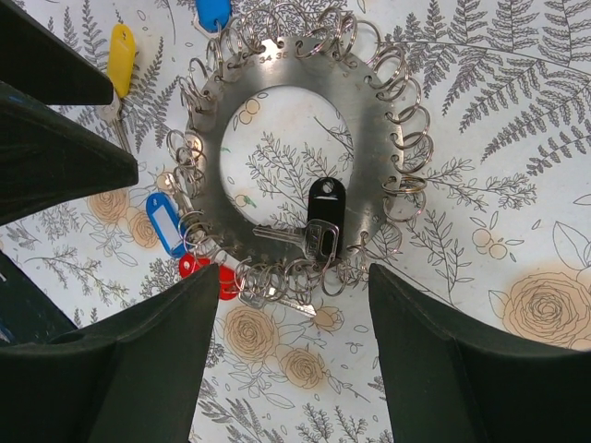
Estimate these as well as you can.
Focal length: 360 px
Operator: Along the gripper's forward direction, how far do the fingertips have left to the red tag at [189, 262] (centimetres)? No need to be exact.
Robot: 6 centimetres.
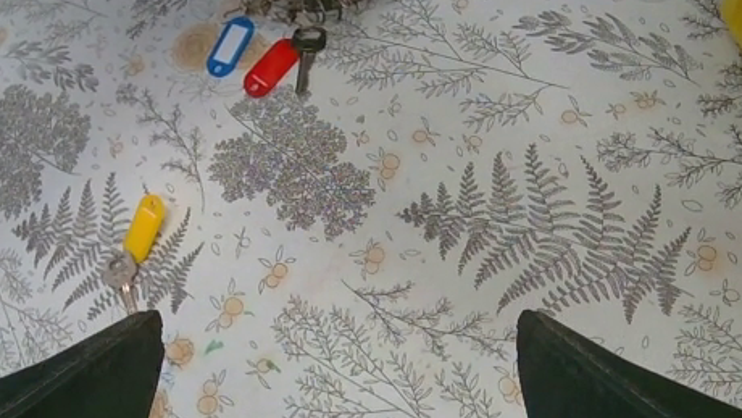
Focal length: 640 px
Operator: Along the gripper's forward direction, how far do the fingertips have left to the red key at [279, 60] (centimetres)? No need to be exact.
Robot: 30 centimetres.
